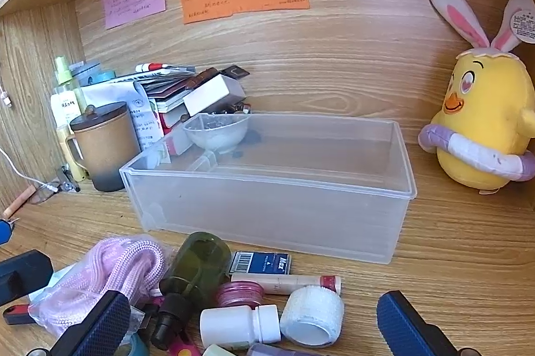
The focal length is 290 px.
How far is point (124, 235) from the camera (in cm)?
30.5
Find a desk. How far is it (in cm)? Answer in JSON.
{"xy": [471, 276], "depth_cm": 19.5}
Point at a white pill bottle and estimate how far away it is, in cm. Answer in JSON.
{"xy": [239, 326], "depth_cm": 17.1}
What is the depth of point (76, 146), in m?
0.406
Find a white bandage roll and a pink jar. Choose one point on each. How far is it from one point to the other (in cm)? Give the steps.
White bandage roll: at (313, 315), depth ≈ 16.0 cm
Pink jar: at (239, 293), depth ≈ 19.3 cm
Gap across the image ≈ 4.4 cm
Depth gap = 19.3 - 16.0 = 3.3 cm
Total distance = sqrt(gap across the image^2 + depth gap^2) = sqrt(4.4^2 + 3.3^2) = 5.5 cm
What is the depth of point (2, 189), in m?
0.370
